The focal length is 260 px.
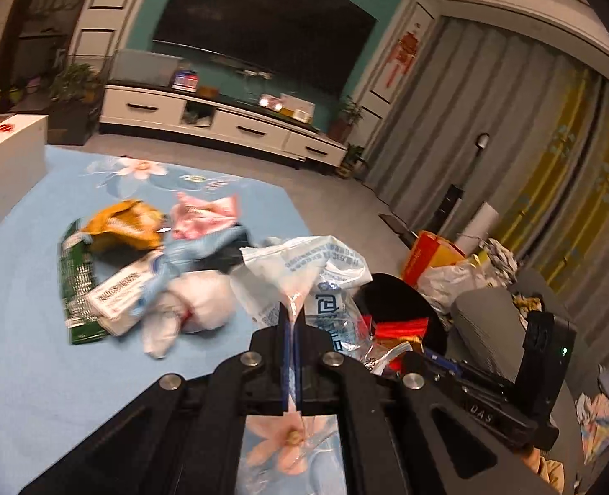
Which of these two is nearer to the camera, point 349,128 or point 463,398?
point 463,398

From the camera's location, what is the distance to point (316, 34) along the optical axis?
1591 millimetres

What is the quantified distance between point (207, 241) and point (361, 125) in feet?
8.596

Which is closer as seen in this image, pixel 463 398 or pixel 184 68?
pixel 463 398

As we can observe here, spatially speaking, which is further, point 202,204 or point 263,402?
point 202,204

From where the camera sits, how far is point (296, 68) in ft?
5.795

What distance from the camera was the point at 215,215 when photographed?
0.321 metres

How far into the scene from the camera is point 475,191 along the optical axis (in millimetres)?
1765

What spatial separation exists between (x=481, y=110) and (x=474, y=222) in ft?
3.507

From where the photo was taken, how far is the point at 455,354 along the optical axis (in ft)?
2.520

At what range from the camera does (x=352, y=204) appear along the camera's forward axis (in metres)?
2.125

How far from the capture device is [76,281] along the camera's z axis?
18.7cm

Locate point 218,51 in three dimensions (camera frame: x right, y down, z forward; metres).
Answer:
(-0.621, -1.474, 1.435)

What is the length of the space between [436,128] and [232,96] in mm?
1892

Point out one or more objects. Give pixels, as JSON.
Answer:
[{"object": "clear printed plastic bag", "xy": [318, 268]}, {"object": "blue floral tablecloth", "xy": [15, 310]}]

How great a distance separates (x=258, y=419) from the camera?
21.2 cm

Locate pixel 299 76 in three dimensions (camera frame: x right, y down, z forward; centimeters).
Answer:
(-2.5, -144.0, 182.2)

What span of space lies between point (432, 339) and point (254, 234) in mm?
418
